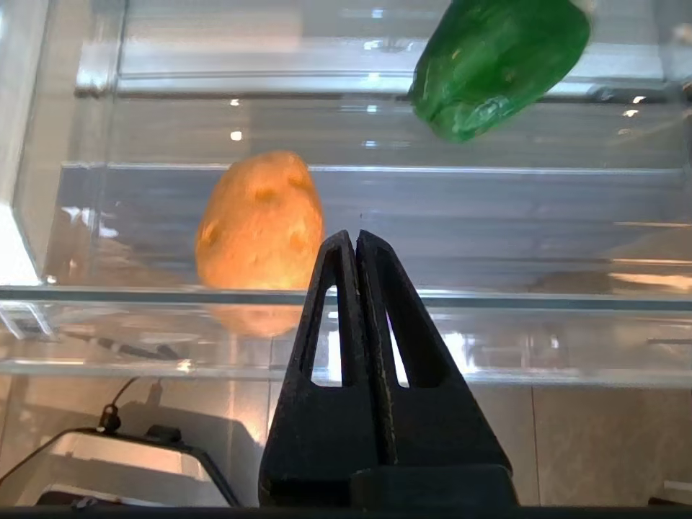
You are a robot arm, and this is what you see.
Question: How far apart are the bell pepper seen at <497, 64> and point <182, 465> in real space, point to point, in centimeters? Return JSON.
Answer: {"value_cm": 85.9}

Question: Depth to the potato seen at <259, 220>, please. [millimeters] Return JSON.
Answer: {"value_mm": 221}

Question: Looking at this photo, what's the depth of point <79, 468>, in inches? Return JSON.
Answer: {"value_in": 32.4}

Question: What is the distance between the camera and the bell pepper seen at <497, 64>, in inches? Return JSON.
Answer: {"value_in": 9.6}

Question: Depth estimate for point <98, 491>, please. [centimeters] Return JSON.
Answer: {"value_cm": 81.6}

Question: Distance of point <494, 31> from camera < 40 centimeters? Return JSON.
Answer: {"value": true}

